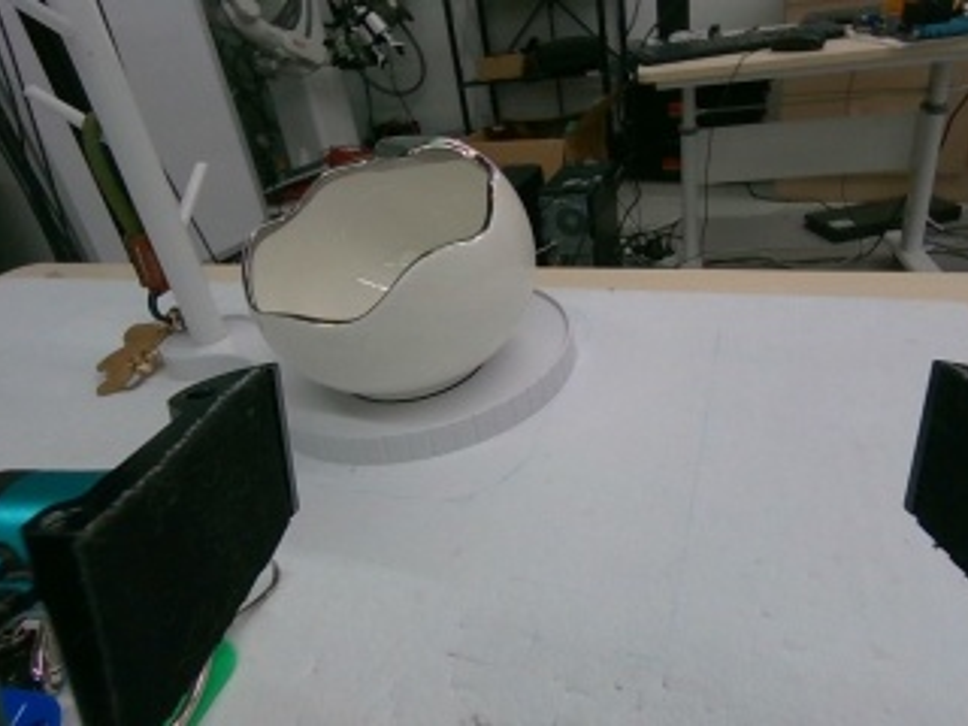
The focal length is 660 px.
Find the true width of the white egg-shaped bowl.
12.1 centimeters
